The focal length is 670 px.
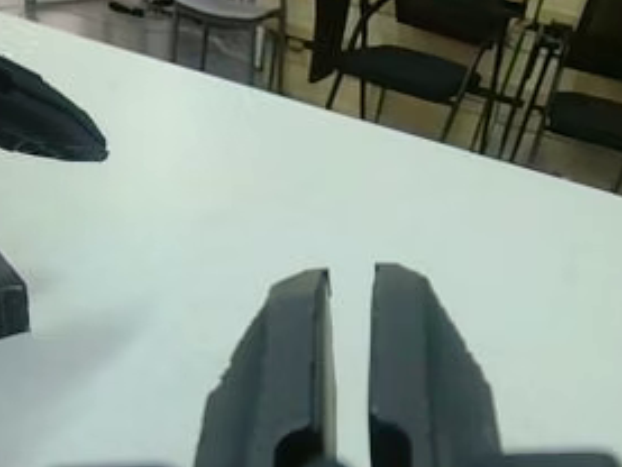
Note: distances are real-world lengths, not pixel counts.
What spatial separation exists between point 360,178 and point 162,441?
34.3cm

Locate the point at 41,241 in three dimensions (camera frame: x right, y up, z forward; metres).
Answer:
(-0.155, -0.005, 0.396)

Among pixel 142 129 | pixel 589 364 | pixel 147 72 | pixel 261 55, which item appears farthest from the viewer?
pixel 261 55

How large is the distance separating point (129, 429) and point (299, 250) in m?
0.19

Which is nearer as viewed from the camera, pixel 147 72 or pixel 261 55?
pixel 147 72

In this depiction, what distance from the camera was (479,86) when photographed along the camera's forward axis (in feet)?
8.90

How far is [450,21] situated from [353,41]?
15.03 inches

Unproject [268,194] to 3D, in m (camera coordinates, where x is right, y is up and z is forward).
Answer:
(-0.032, 0.029, 0.507)

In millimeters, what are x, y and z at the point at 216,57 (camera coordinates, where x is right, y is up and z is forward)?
(-446, 835, 3335)

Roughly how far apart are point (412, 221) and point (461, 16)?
232.9 centimetres

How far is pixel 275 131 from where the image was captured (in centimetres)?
63.9

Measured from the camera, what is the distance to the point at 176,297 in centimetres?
36.5

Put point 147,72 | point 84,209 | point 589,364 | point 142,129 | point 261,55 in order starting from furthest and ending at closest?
point 261,55 > point 147,72 > point 142,129 > point 84,209 > point 589,364

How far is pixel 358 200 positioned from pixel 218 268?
162 millimetres

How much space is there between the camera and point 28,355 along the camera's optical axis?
0.988 ft

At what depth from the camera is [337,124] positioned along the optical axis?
69.5cm

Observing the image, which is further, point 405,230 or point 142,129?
point 142,129

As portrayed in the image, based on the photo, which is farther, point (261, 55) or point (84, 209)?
point (261, 55)

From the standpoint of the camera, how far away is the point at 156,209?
454 mm

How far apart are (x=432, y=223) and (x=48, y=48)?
1.577ft

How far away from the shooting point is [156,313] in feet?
1.14

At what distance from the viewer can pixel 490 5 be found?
2.58 metres

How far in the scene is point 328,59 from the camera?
261.9cm
